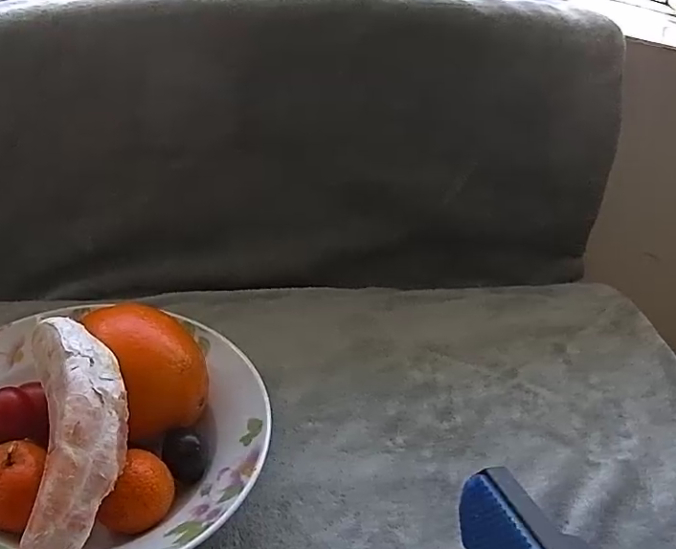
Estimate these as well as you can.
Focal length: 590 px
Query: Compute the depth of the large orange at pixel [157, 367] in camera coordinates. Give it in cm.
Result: Roughly 24.0 centimetres
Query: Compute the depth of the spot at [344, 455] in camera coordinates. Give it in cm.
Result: Roughly 27.7 centimetres
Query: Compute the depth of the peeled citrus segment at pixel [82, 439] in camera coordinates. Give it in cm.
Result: Roughly 19.1 centimetres
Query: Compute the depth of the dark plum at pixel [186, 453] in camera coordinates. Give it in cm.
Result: Roughly 23.7 centimetres
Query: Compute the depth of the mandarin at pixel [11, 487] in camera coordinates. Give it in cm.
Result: Roughly 20.0 centimetres
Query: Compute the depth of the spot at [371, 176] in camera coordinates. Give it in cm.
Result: Roughly 38.9 centimetres
